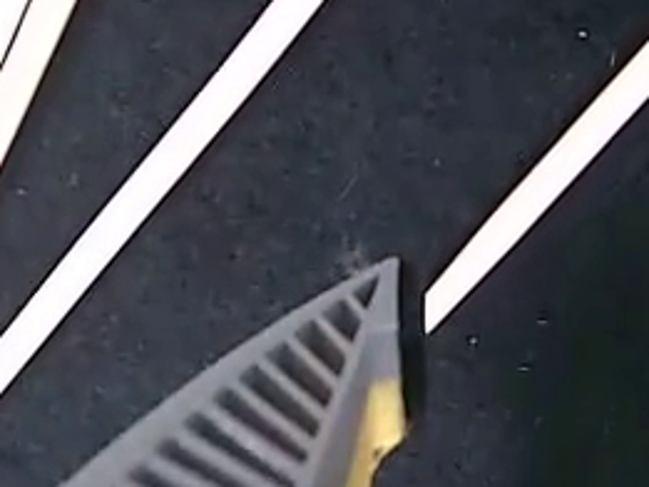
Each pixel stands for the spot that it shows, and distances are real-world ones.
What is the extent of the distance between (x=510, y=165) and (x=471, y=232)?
13 mm

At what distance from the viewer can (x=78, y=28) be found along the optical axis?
179mm

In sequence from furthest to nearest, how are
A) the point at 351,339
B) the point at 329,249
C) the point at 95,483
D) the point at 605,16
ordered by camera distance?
the point at 329,249, the point at 605,16, the point at 351,339, the point at 95,483

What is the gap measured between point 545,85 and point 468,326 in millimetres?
43

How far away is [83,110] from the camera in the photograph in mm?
184

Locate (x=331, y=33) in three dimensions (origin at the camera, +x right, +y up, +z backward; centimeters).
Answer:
(0.1, 3.2, -17.2)

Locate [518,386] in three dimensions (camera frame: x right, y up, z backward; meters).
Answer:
(0.033, -0.024, -0.191)

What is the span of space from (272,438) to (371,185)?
8.4 cm

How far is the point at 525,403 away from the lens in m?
0.19

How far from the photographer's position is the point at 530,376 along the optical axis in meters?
0.19

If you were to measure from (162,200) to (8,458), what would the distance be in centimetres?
5.9

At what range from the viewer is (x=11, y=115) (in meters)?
0.18

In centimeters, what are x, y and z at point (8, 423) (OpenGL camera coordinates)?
(-5.4, -3.1, -21.1)

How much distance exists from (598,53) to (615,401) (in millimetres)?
60

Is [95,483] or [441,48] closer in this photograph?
[95,483]

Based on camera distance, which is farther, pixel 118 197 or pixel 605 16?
pixel 118 197

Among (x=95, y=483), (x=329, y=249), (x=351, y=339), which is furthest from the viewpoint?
(x=329, y=249)

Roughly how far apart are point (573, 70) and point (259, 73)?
0.05m

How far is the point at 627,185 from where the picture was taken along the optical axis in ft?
0.57

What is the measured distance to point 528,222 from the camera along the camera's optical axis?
0.586ft

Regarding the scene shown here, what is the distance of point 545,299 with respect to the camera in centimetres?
18.4

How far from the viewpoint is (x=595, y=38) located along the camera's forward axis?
0.542ft

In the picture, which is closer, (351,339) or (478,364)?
(351,339)
